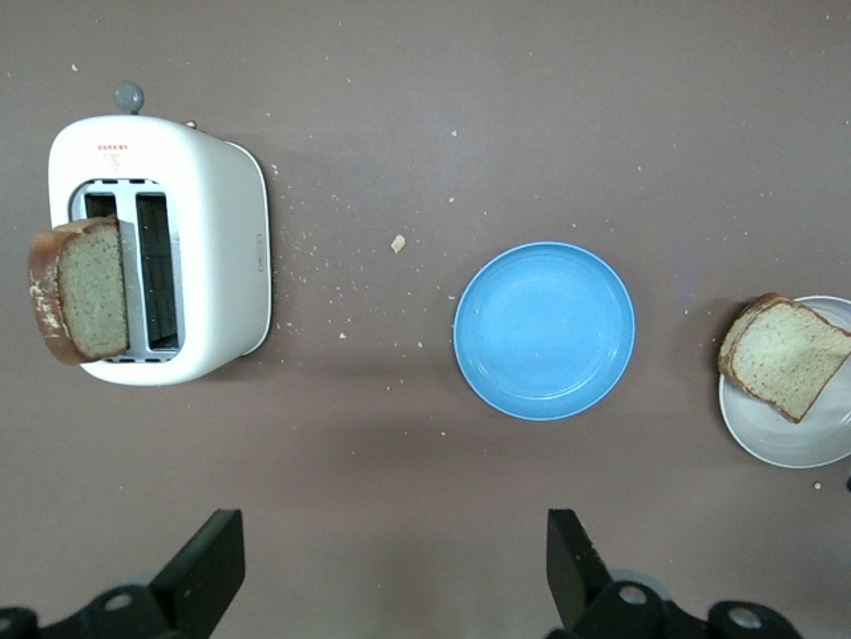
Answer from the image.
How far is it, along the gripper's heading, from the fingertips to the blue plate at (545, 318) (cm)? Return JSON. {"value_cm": 41.8}
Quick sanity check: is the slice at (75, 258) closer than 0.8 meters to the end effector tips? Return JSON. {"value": true}
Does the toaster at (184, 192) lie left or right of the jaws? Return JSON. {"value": "left"}
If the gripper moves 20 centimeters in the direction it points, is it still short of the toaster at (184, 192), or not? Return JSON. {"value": true}
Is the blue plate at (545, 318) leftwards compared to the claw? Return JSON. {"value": false}
